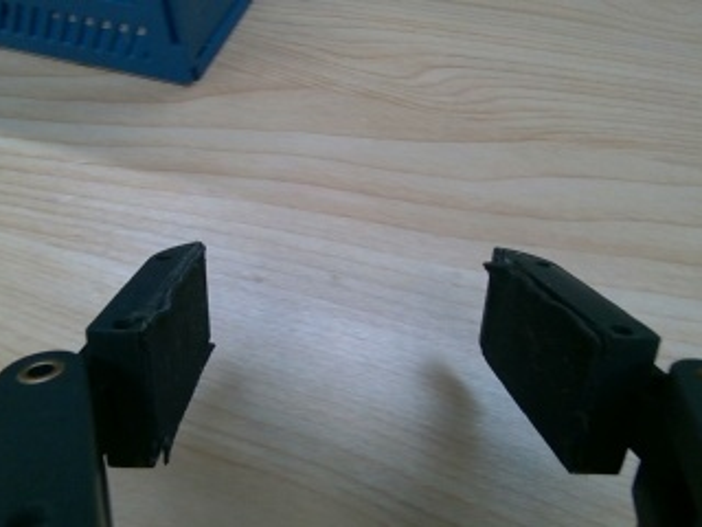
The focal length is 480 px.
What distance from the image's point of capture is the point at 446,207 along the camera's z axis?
145 millimetres

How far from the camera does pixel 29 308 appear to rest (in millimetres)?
115

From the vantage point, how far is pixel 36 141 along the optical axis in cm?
14.4

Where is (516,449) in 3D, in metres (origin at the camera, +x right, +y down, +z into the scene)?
(0.037, 0.041, 0.110)

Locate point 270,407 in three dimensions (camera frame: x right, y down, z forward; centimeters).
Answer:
(-1.9, 3.3, 10.9)

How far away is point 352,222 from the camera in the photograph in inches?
5.44

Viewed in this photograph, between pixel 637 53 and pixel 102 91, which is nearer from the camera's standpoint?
pixel 102 91

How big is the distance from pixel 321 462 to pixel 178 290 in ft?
0.170

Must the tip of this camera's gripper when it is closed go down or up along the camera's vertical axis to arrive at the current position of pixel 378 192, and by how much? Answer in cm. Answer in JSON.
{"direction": "up", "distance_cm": 2.8}

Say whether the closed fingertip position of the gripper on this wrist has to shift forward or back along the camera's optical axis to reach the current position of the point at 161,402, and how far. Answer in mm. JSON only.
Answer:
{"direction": "back", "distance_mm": 44}

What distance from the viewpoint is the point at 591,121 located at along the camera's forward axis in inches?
6.71

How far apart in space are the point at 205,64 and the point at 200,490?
0.455 ft

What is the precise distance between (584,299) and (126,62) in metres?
0.160

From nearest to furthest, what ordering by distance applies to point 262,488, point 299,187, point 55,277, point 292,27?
point 262,488 < point 55,277 < point 299,187 < point 292,27

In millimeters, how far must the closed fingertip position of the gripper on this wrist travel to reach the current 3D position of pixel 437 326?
28

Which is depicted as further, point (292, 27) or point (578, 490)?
point (292, 27)

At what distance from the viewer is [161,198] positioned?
13.7cm

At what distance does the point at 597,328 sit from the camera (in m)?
0.070

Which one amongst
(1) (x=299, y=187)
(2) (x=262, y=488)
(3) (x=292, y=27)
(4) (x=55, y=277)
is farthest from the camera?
(3) (x=292, y=27)

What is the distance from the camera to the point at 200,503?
0.097 meters

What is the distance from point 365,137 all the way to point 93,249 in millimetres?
90

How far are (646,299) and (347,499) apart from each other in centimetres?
9.5

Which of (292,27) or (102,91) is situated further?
(292,27)

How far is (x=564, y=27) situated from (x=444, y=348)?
15.3cm

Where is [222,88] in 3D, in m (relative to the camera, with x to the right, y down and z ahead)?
(-0.045, -0.061, 0.164)

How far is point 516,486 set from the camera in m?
0.106

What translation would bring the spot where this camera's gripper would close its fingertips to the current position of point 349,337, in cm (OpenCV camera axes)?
(0.1, 1.2, 0.7)
